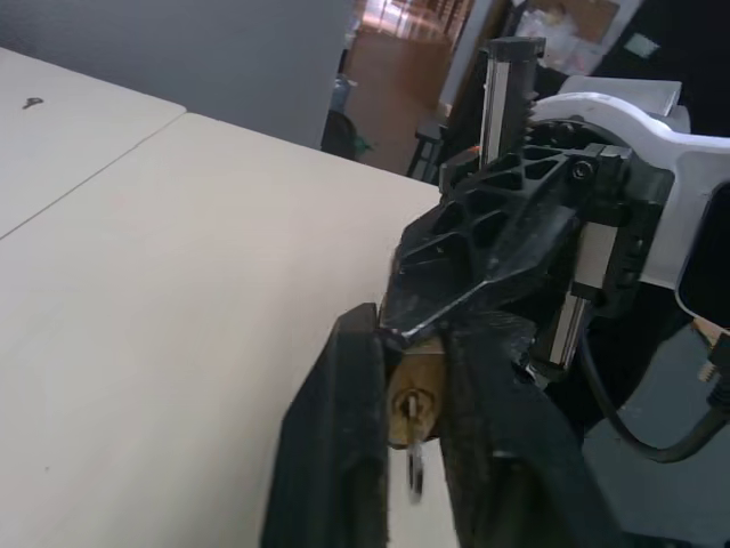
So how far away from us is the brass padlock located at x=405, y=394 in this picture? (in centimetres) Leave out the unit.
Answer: 8.1
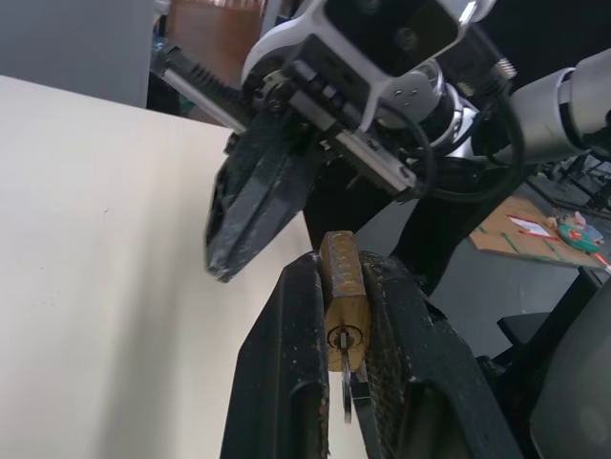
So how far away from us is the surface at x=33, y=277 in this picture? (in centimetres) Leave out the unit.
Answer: 27.0
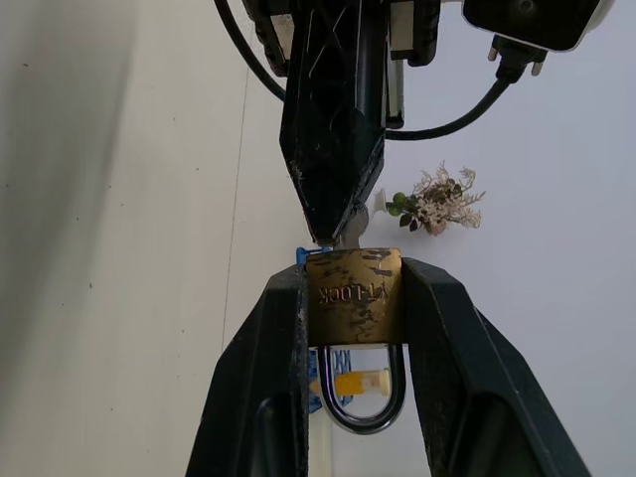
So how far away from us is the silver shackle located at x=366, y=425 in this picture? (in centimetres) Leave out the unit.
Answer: 9.7
